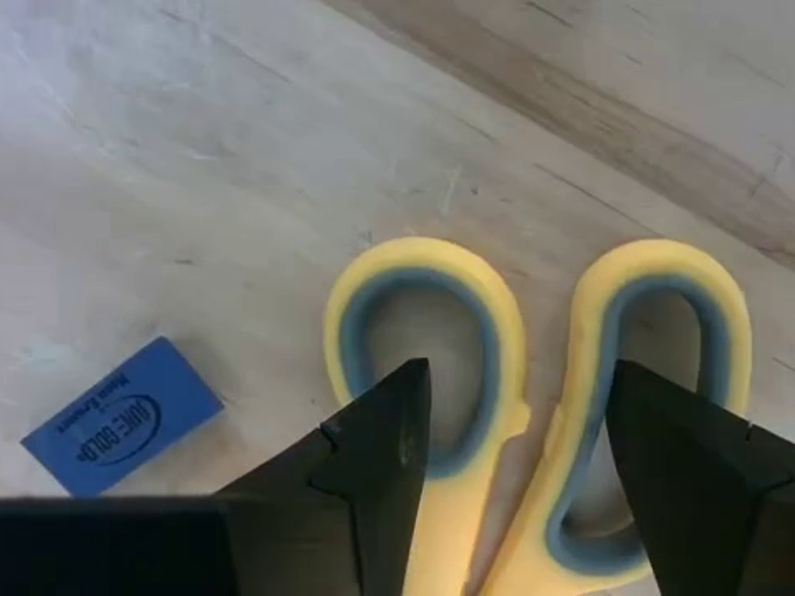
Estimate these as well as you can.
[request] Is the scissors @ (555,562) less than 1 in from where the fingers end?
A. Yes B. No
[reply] B. No
